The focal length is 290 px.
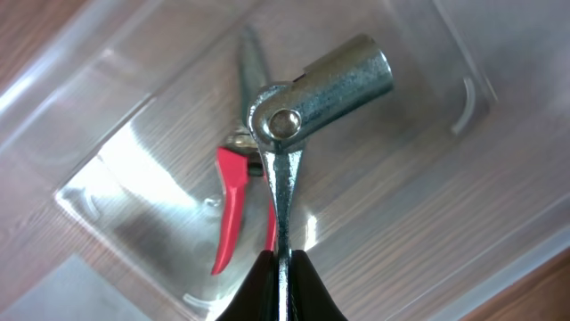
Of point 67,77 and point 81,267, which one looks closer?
point 67,77

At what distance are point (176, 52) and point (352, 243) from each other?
0.188 meters

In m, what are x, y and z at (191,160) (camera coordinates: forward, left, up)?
(0.205, 0.066, 0.001)

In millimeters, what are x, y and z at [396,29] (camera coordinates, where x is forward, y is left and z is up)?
(188, -73, 86)

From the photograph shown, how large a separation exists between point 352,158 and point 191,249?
14.1 centimetres

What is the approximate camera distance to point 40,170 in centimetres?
20.4

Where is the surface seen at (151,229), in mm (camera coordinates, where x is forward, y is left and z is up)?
(219, 101, -52)

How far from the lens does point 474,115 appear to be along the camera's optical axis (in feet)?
0.673

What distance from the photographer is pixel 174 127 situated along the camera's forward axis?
199 mm

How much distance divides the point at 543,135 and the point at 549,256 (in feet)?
0.349

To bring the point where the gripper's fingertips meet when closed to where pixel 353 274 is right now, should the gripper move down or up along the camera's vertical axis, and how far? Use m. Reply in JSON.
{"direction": "down", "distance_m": 0.058}

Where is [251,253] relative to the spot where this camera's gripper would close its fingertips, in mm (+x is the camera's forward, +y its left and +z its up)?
(132, 25, -39)

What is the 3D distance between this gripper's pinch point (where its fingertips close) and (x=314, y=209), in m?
0.126

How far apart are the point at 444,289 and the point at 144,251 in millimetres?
249

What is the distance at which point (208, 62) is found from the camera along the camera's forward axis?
0.189 metres

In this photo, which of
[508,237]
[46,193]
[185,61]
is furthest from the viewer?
[508,237]

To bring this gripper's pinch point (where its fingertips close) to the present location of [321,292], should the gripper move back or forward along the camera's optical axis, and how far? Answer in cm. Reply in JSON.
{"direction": "back", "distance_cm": 3.0}

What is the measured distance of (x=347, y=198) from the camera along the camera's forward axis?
217 millimetres

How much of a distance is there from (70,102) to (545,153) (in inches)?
13.47

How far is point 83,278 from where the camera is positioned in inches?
8.96

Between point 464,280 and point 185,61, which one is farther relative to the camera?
point 464,280

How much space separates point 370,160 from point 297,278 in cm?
15.3

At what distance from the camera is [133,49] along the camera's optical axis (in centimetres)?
18.5

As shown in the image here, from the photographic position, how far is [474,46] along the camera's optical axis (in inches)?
7.58

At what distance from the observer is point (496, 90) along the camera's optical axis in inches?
7.91

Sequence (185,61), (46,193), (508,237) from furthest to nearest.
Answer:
1. (508,237)
2. (46,193)
3. (185,61)
